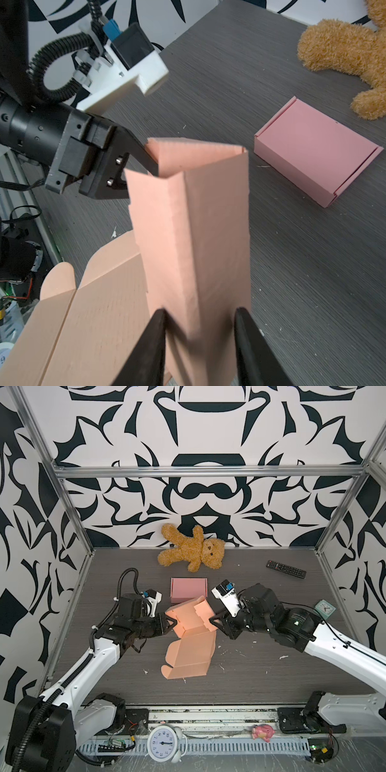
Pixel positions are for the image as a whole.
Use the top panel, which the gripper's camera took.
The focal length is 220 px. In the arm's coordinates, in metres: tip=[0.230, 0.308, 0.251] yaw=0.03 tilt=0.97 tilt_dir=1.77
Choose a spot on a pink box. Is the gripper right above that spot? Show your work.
Pink box: pixel (314, 146)
Where the gripper would land: (199, 318)
Gap right in the image ≈ 0.136 m
Gap up in the image ≈ 0.217 m
Image right, in the arm's axes = (cos(yaw), sin(yaw)) = (cos(0.03), sin(0.03)) = (1.000, 0.030)
Image up, in the arm's axes = (-sin(yaw), cos(yaw)) = (-0.030, 1.000)
Move = gap right · image right + gap up · image up = 0.136 · (1.000, 0.030) + 0.217 · (-0.030, 1.000) = (0.129, 0.221) m
New position = tip + move = (0.230, 0.308) + (0.129, 0.221) = (0.359, 0.529) m
Length of the move = √(0.129² + 0.221²) = 0.256 m
Lined up (within 0.02 m)? 0.256 ≥ 0.02, so no
